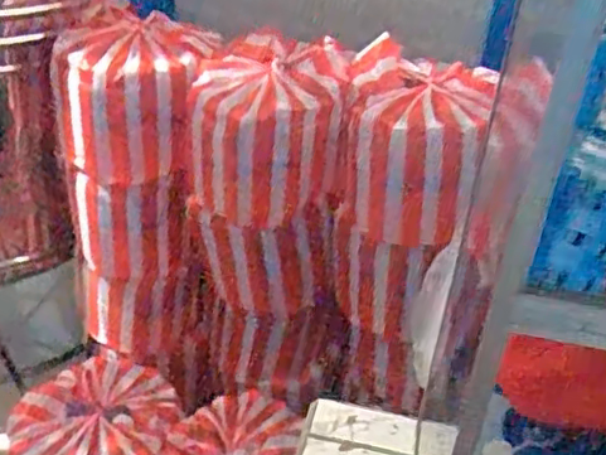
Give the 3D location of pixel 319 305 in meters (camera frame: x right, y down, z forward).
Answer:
(0.032, 0.150, 1.404)

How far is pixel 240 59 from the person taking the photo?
1.278 meters

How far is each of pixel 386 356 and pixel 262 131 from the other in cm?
48.6

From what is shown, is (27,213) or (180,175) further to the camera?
(27,213)

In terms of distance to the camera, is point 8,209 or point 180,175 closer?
point 180,175

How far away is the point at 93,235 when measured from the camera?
1.429m

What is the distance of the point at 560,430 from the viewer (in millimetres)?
478

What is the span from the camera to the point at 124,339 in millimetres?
1509

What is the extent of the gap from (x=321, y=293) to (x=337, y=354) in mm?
126

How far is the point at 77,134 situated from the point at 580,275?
3.753 ft

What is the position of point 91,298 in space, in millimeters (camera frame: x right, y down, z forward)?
(-428, 143, 1496)

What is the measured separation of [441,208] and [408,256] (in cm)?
12.2

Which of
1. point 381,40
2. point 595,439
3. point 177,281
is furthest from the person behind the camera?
point 177,281

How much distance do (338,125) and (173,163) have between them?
0.324 m

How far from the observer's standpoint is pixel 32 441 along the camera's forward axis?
50.35 inches

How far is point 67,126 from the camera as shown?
1356mm

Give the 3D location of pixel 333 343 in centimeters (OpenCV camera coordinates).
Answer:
(5.8, 22.4, 141.2)

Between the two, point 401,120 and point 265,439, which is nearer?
point 401,120

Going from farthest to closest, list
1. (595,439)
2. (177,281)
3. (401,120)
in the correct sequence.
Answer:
(177,281), (401,120), (595,439)

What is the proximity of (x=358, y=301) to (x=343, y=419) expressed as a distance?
66.2 centimetres

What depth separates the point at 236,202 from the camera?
1320 mm

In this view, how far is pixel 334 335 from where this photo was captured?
1.406m

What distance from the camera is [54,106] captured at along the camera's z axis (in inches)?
53.28
